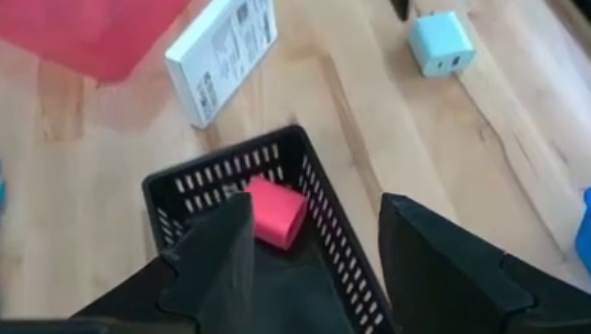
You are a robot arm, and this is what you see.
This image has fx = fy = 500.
camera to point <35, 104> longer than camera to point <498, 218>? Reply YES or NO. Answer: YES.
Could you estimate how far point <390, 28> is from the camera? Answer: I'd estimate 45.4 centimeters.
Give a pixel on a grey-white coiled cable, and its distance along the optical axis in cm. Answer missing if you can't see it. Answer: missing
